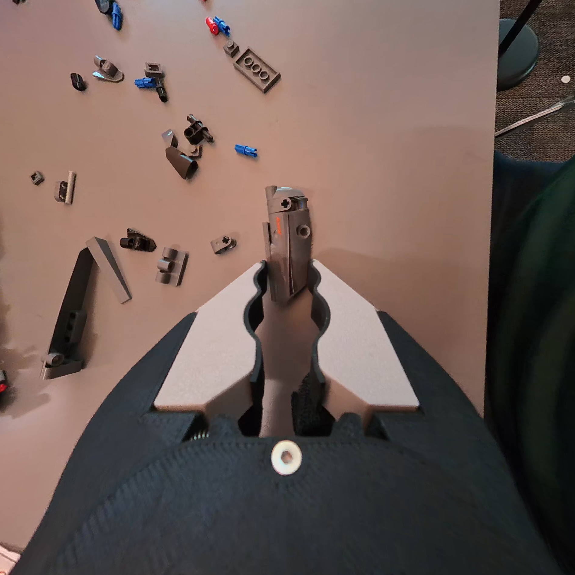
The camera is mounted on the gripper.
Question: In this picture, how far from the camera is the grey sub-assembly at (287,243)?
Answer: 5.6 in

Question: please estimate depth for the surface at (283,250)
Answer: 5.7 in

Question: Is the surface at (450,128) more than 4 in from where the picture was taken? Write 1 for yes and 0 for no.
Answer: 1

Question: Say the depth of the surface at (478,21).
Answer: 5.9 in

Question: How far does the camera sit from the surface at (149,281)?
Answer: 6.7 in

